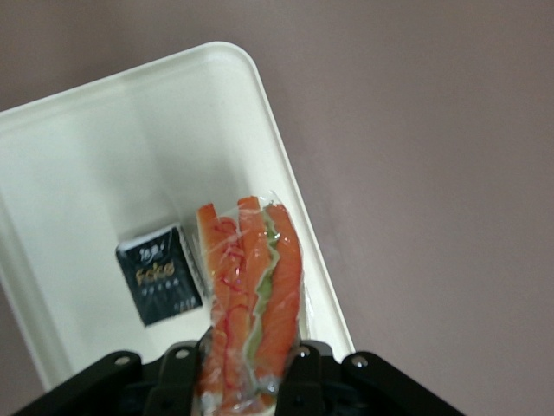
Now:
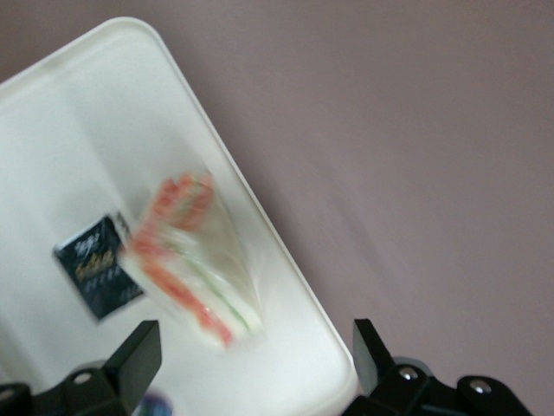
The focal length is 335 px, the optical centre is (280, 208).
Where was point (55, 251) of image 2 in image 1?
[118, 252]
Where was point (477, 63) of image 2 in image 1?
[535, 151]
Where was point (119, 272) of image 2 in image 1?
[178, 284]
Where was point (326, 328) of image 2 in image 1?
hidden
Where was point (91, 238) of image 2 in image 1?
[155, 247]
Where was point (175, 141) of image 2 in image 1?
[248, 167]
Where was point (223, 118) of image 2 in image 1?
[298, 154]
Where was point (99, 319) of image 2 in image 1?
[146, 325]
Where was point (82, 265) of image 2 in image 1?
[142, 271]
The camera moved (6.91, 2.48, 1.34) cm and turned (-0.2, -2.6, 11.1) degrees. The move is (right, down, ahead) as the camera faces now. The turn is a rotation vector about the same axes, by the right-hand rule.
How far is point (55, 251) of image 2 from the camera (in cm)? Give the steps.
In image 1: (118, 252)
Lens distortion: small
With the camera's turn undone = (118, 252) rotated by (0.2, 2.6, -11.1) degrees = (147, 278)
Disparity in x = 147 - 55 = 92 px
Pixels from centre = 147 - 280 = -133 px
Depth = (focal length * move right - pixels from centre * move ahead) / disparity = (335 * 6.91 - (-133) * 1.34) / 92 = (2314.85 - (-178.22)) / 92 = 2493.07 / 92 = 27.1 cm
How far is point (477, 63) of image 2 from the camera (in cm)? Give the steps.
In image 1: (535, 151)
Lens distortion: small
With the camera's turn undone = (535, 151) rotated by (0.2, 2.6, -11.1) degrees = (543, 96)
Disparity in x = 543 - 477 = 66 px
Pixels from centre = 543 - 280 = 263 px
Depth = (focal length * move right - pixels from centre * move ahead) / disparity = (335 * 6.91 - 263 * 1.34) / 66 = (2314.85 - 352.42) / 66 = 1962.43 / 66 = 29.7 cm
